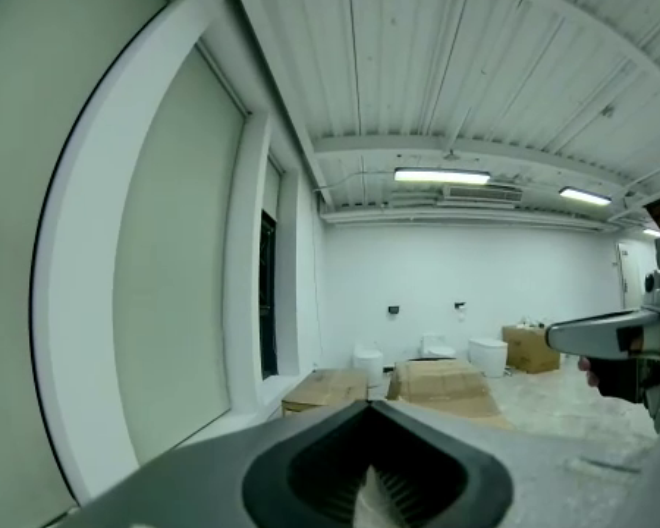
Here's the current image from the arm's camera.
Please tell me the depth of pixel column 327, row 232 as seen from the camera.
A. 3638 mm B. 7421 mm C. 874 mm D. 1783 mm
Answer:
A. 3638 mm
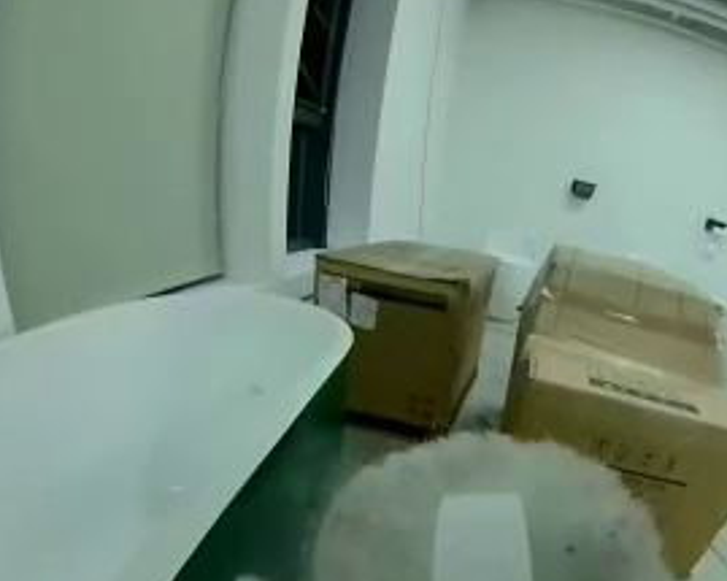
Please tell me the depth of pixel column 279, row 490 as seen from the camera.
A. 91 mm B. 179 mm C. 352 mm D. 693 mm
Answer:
C. 352 mm
